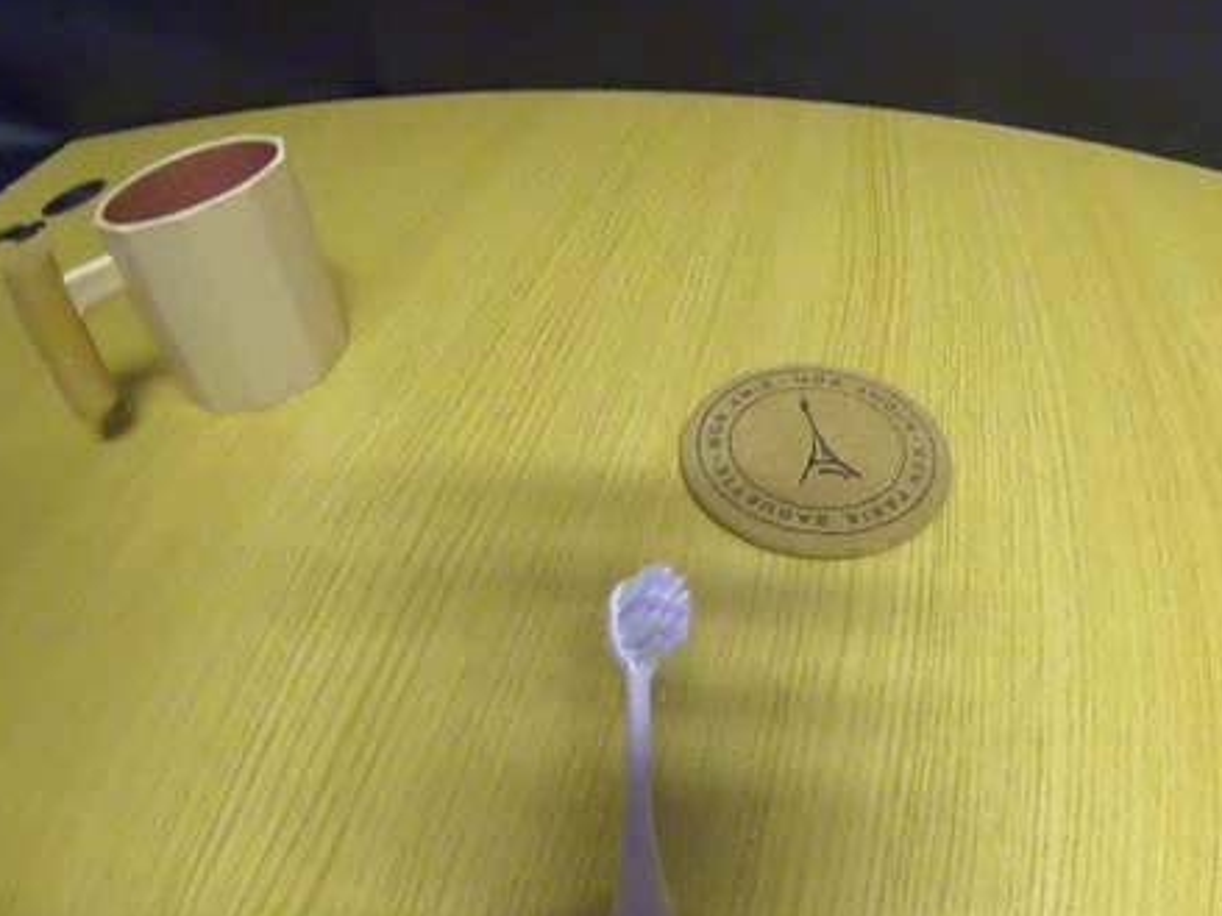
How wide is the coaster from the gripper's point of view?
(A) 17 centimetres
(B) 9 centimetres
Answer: (B)
